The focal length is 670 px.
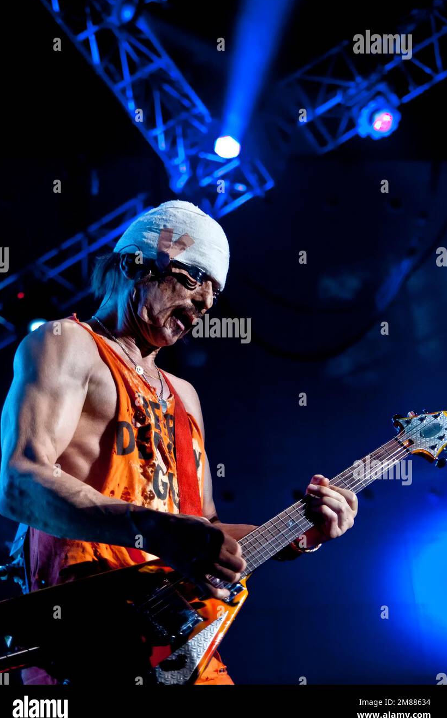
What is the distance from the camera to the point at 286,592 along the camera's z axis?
3.90 metres

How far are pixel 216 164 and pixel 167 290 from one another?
177cm

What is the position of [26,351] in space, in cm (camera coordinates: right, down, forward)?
(-65, -2, 220)

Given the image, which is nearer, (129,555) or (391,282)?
(129,555)

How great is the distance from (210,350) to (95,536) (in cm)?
231

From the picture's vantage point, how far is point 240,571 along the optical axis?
1875 millimetres

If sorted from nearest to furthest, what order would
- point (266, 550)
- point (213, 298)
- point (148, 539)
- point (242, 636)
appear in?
point (148, 539), point (266, 550), point (213, 298), point (242, 636)

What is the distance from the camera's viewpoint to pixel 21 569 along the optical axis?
89.0 inches

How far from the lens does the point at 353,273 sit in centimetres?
428

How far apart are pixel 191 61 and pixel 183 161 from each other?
0.59m

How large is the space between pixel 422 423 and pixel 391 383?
4.02ft

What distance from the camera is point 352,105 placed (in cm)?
422

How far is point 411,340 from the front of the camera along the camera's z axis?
168 inches

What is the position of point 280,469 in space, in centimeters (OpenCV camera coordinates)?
(34, 66, 404)

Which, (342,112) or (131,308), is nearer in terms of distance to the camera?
(131,308)

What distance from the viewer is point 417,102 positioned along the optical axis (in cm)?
436

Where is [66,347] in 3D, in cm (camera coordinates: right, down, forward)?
(-52, -4, 224)

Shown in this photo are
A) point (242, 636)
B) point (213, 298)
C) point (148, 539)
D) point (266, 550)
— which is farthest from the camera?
point (242, 636)

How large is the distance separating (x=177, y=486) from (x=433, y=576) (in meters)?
2.33

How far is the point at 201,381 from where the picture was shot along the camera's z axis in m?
4.09

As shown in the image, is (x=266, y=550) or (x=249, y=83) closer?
(x=266, y=550)

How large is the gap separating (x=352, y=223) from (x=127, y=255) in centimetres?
207

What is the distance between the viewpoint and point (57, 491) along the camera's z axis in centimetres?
191
